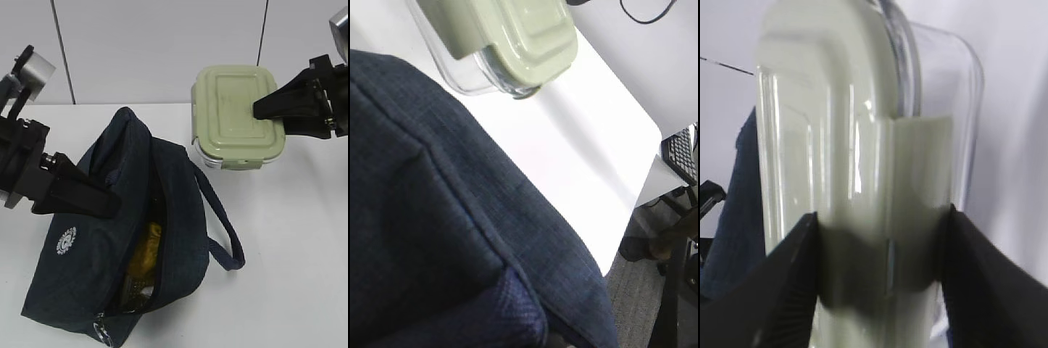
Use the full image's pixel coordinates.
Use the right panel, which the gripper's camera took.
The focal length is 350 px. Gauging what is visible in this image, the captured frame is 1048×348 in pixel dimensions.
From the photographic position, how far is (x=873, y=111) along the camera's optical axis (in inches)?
3.39

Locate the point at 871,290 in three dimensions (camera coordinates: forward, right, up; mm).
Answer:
(100, -1, -32)

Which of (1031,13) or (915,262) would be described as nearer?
(915,262)

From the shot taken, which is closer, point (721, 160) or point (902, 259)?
point (902, 259)

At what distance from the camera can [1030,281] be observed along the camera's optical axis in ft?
0.254

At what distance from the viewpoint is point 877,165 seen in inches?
3.45

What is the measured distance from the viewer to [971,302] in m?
0.084

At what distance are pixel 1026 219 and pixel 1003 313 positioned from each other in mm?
237

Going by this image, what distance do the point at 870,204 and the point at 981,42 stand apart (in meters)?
0.312

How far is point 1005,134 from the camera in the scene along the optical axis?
1.014 feet

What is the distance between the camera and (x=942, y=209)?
10.3 centimetres

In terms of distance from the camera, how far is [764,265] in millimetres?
86

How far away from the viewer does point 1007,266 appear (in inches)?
3.29

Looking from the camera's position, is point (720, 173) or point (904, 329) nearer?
point (904, 329)

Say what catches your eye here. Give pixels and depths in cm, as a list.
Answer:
- sage-lidded lunch box (847, 145): 9.4 cm

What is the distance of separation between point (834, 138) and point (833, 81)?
0.015m

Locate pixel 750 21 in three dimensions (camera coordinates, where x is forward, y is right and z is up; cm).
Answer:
(78.5, -27.1, 33.6)

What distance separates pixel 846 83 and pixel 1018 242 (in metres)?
0.241
